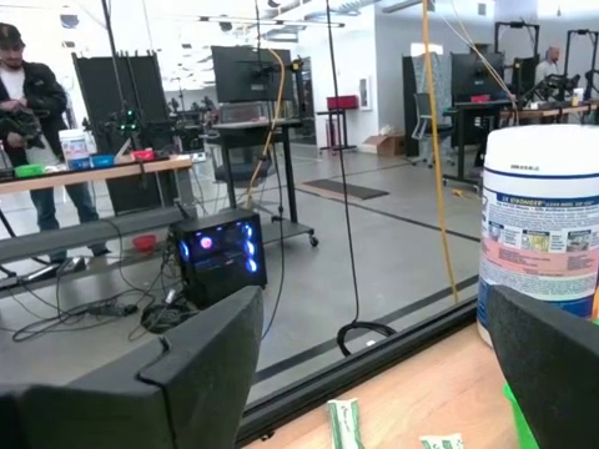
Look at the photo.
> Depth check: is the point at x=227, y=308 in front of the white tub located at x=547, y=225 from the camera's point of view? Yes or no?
yes
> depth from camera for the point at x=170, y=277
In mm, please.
~2415 mm
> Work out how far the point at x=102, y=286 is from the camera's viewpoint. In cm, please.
~239.0 cm
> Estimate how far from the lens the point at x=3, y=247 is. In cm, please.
~160.5 cm
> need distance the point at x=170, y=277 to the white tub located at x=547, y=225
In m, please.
~2.335 m
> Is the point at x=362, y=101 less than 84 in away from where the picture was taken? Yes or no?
no
